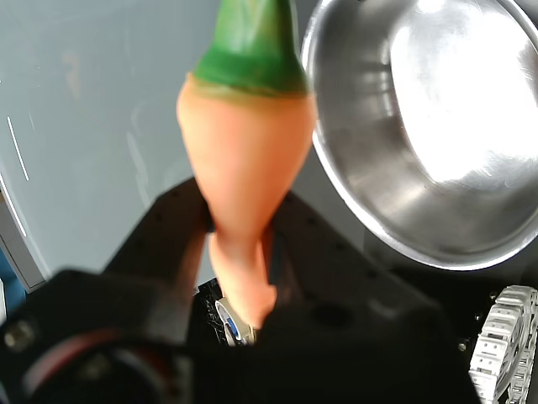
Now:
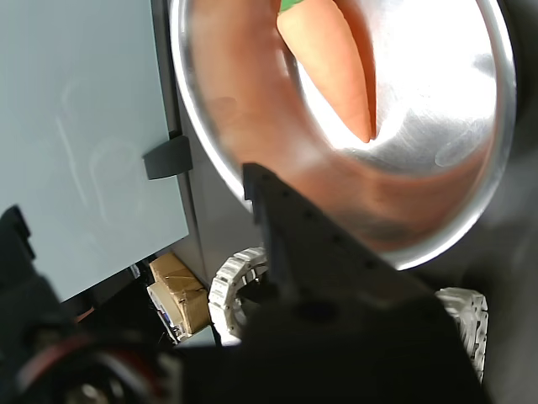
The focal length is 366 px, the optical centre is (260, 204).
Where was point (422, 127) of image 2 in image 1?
[495, 157]
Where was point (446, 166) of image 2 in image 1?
[513, 187]
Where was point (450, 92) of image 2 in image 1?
[516, 129]
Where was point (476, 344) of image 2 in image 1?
[529, 335]
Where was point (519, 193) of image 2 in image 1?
out of view
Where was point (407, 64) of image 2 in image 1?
[484, 106]
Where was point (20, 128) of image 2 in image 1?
[113, 145]
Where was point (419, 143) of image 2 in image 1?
[493, 170]
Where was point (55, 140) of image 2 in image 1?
[149, 158]
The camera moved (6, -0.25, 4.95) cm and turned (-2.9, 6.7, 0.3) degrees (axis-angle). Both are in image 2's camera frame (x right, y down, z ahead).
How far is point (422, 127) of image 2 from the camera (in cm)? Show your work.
Match in image 1: (495, 157)
Lens distortion: too large to triangulate
Estimated depth ~ 22.5 cm
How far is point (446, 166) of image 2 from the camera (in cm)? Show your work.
Match in image 1: (513, 187)
Lens distortion: too large to triangulate
Estimated depth ~ 21.8 cm
